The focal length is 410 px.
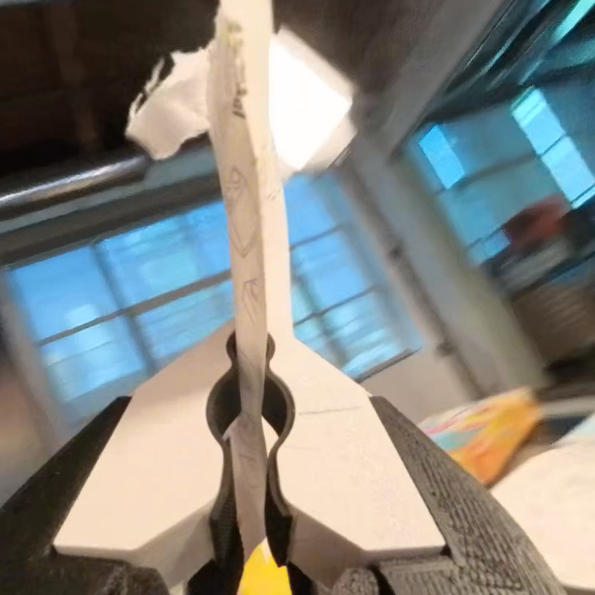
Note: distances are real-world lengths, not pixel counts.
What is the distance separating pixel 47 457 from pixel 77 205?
1931 mm

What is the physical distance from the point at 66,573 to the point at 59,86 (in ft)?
11.13

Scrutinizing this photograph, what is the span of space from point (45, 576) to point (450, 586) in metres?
0.06

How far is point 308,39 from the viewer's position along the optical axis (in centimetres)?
326.1

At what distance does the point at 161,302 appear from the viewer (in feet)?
11.05

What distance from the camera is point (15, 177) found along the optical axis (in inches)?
99.19

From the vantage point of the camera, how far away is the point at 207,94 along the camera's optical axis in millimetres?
100

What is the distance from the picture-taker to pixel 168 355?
321.8 cm

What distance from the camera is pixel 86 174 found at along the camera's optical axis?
266.5cm

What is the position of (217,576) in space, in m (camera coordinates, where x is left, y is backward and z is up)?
(0.035, -0.154, -0.116)

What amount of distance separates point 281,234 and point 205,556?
0.249 feet

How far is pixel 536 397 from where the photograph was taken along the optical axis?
9.201 feet

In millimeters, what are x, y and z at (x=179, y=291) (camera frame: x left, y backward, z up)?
(1046, -3462, 38)

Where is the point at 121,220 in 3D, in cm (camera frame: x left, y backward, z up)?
(151.4, -342.6, 62.3)

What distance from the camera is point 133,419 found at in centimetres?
8.3

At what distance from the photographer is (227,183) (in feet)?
0.32
